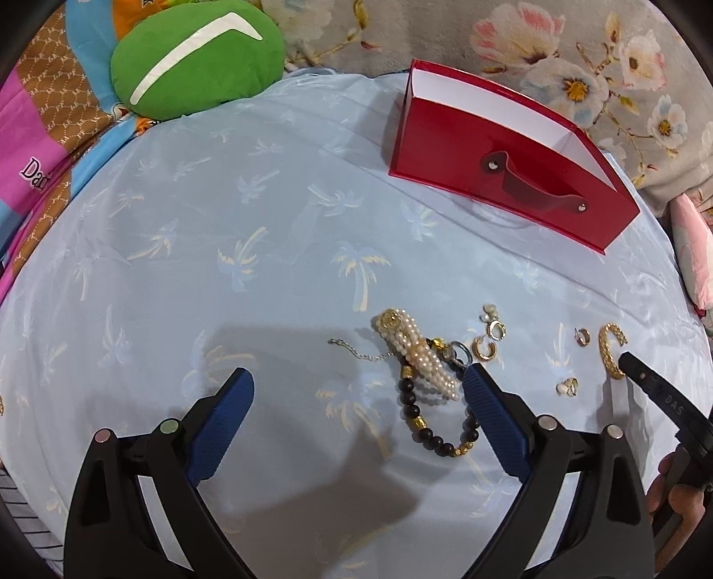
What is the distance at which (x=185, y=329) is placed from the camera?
15.3 cm

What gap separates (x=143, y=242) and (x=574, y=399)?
38.5cm

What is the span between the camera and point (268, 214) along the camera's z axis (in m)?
0.217

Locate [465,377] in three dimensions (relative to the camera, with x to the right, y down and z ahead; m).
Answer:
(0.049, 0.039, 0.110)

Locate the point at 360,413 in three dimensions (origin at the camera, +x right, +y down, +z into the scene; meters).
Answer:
(0.002, 0.070, 0.142)

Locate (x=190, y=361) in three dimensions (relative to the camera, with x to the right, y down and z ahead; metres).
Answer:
(-0.102, 0.045, 0.143)

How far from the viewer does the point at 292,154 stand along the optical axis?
273 millimetres

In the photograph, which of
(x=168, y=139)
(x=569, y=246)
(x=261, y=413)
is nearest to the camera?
(x=261, y=413)

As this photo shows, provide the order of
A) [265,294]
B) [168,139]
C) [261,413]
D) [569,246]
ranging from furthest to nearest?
[168,139]
[569,246]
[265,294]
[261,413]

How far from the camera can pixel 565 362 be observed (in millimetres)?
171

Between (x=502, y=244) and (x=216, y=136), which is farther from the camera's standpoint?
(x=216, y=136)

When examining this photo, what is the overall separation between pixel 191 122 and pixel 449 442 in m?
0.517

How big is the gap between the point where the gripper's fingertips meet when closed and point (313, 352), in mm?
38

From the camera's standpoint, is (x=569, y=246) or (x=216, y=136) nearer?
(x=569, y=246)

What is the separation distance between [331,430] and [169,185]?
28.2cm

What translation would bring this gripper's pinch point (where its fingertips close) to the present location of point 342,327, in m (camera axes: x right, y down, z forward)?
(-0.008, -0.011, 0.039)

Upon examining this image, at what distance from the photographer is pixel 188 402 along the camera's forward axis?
5.08 inches

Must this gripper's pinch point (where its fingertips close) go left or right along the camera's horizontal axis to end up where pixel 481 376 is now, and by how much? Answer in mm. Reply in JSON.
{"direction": "right", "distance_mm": 51}

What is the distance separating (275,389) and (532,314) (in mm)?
202

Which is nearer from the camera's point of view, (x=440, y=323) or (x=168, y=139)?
(x=440, y=323)

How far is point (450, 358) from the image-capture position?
0.162 metres

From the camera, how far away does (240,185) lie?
0.235 m

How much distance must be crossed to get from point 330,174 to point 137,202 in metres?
0.213

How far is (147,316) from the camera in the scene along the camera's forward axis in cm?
15.2

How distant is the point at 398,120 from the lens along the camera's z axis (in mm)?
351

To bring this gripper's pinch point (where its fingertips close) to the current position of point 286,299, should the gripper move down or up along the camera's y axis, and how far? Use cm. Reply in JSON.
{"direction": "up", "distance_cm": 2.8}

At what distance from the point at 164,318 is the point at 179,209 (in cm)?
11.5
